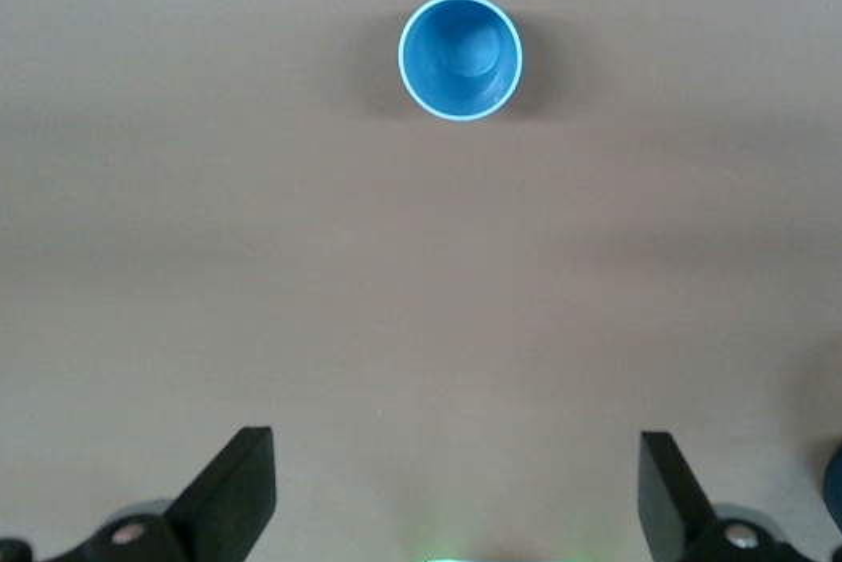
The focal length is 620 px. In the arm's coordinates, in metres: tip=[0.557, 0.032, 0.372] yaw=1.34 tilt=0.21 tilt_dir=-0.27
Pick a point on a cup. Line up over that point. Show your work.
Cup: at (461, 56)
Where the gripper would land: (489, 149)
Gap right in the picture: about -0.021 m
Gap up in the picture: about 0.076 m
Picture right, in the arm's axes = (cos(yaw), sin(yaw)) = (cos(1.34), sin(1.34)) = (0.229, 0.973)
Picture up, in the arm's axes = (-sin(yaw), cos(yaw)) = (-0.973, 0.229)
Move = gap right * picture right + gap up * picture up = -0.021 * (0.229, 0.973) + 0.076 * (-0.973, 0.229) = (-0.079, -0.003) m
Goal = tip + move = (0.557, 0.032) + (-0.079, -0.003) = (0.478, 0.029) m
Length of the move = sqrt((-0.079)^2 + (-0.003)^2) = 0.079 m
Lined up before moving (within 0.02 m)? 0.079 >= 0.02, so no
